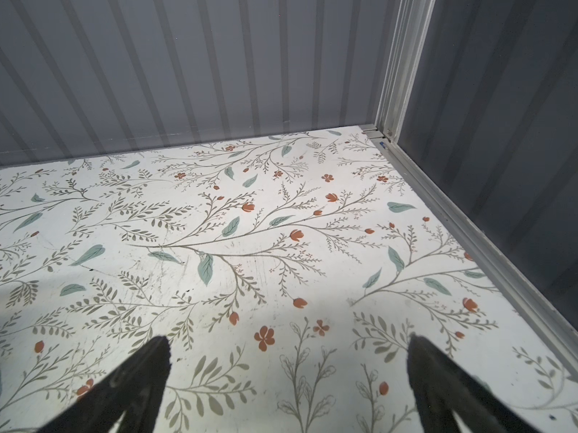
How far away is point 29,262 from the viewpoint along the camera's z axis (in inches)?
10.06

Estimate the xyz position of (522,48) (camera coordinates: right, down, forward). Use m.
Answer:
(0.235, -0.159, 0.241)

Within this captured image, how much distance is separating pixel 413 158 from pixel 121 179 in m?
0.47

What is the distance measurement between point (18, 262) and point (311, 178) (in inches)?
13.31

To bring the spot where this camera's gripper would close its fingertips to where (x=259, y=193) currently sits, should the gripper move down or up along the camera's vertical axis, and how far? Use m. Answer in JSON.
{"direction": "up", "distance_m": 0.077}

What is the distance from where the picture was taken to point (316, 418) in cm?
16.0

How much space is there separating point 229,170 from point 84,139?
0.28m

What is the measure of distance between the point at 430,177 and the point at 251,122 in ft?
1.07

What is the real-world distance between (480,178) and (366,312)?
0.24 metres

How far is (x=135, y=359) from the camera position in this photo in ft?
0.26

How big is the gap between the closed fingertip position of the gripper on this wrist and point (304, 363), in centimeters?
10.2

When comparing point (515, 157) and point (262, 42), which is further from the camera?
point (262, 42)

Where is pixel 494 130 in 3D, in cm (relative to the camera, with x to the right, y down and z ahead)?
(24.1, -9.5, 28.2)

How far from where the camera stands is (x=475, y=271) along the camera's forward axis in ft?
0.75

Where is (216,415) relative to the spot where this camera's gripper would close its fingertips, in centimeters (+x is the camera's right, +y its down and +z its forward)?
(-4.7, 7.4, 6.8)

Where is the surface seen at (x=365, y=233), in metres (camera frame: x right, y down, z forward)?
(0.083, 0.017, 0.266)

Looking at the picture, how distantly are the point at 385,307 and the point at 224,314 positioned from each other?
0.454 feet

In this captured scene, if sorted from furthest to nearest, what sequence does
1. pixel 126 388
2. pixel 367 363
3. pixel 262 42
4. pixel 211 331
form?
pixel 262 42, pixel 211 331, pixel 367 363, pixel 126 388

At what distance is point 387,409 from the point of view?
0.530 feet

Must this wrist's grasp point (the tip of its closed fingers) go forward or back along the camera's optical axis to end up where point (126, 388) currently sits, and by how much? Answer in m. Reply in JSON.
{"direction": "back", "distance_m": 0.024}

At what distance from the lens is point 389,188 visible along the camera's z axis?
0.32 metres

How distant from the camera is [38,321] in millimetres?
211

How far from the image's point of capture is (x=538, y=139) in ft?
0.78

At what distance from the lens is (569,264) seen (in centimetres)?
22.7

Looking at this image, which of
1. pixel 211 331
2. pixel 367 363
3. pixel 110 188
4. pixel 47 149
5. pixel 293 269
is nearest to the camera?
pixel 367 363

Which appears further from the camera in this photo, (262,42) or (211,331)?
(262,42)

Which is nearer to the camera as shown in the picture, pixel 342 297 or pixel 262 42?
pixel 342 297
